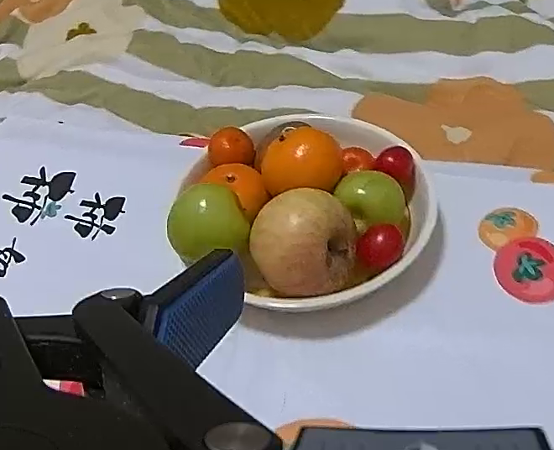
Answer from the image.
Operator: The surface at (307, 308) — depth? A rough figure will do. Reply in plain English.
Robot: Looks like 39 centimeters.
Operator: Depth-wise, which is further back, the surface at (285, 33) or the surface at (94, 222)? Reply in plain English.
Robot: The more distant is the surface at (285, 33).
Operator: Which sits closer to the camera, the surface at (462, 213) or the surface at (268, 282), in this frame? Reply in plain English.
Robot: That would be the surface at (268, 282).
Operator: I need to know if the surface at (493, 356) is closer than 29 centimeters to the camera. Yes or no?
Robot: No
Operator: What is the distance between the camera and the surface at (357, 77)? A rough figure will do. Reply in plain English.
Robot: 90 centimeters, roughly.
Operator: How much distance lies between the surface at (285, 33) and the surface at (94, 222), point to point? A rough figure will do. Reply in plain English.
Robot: Somewhere around 62 centimeters.
